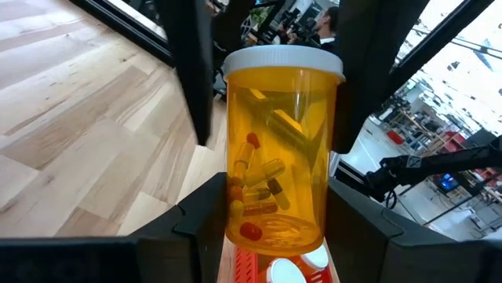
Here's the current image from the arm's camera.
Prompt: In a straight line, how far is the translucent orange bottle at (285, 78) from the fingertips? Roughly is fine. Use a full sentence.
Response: From the fingertips, the distance to the translucent orange bottle at (285, 78) comes to 0.05 meters.

